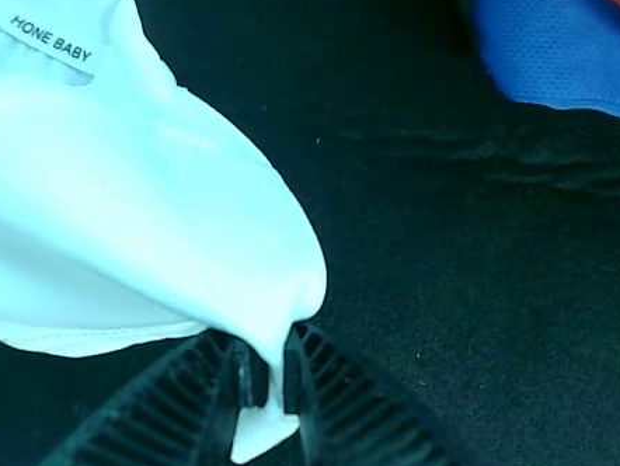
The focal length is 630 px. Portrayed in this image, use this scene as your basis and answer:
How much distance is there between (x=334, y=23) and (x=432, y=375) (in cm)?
12.7

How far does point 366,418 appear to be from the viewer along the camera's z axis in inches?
3.90

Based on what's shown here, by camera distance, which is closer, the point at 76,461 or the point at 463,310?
the point at 76,461

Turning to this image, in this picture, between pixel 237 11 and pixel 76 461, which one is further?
pixel 237 11

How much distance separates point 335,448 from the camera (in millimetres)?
93

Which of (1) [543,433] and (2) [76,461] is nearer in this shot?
(2) [76,461]

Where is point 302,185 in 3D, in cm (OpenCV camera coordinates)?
(-0.3, -1.6, 21.7)

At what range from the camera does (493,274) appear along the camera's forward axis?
22.3 cm

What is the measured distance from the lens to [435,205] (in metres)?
0.222

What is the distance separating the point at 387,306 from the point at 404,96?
0.074 meters

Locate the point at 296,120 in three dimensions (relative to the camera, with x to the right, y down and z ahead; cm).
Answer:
(-0.5, -3.9, 21.7)

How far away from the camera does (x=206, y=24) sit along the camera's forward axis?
0.215 meters

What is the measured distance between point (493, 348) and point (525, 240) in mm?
40

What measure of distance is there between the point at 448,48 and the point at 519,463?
14.8 centimetres

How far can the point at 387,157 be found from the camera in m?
0.220

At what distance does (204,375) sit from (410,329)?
12.3 cm

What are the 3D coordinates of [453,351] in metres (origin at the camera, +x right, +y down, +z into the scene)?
(0.050, 0.042, 0.222)

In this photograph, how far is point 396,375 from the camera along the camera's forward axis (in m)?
0.220

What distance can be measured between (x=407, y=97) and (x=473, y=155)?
0.031m

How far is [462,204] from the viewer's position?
222 millimetres

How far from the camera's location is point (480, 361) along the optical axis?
222 mm
